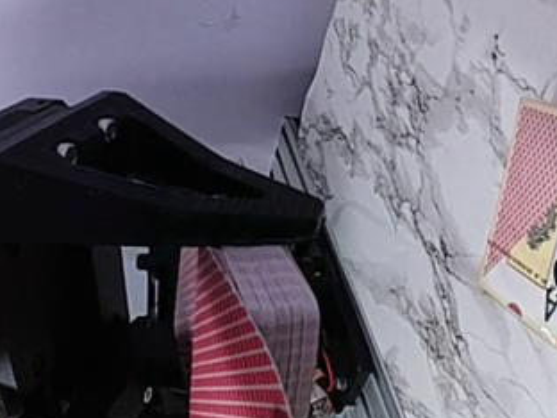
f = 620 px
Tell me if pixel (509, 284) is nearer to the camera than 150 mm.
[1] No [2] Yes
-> [1]
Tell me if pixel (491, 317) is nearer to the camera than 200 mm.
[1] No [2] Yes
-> [1]
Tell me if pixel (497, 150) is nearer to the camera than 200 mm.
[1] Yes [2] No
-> [2]
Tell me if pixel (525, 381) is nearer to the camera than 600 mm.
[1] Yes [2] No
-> [1]
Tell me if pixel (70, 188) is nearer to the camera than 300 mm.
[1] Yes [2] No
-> [1]
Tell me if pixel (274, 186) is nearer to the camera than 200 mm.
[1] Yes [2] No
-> [1]
